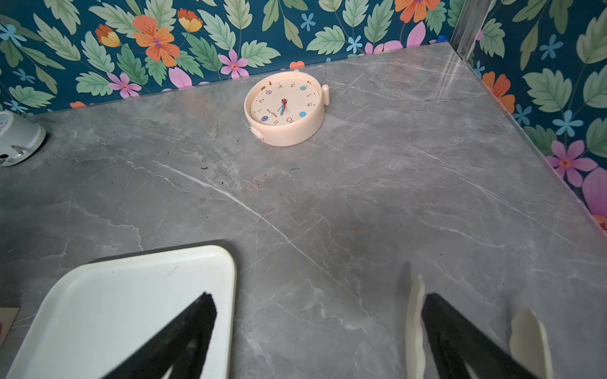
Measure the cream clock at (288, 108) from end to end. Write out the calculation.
Physical size ≈ 12.5 cm
Edges: (244, 108), (324, 108)
Size in the image = 324 - 244 = 80 px
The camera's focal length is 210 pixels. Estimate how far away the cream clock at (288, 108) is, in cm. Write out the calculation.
Depth = focal length · physical size / size in the image = 210 · 12.5 / 80 = 32.8 cm
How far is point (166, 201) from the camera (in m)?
0.302
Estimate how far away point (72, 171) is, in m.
0.353
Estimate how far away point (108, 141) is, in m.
0.382
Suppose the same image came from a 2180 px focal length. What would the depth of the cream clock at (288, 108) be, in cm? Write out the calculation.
Depth = focal length · physical size / size in the image = 2180 · 12.5 / 80 = 340.6 cm
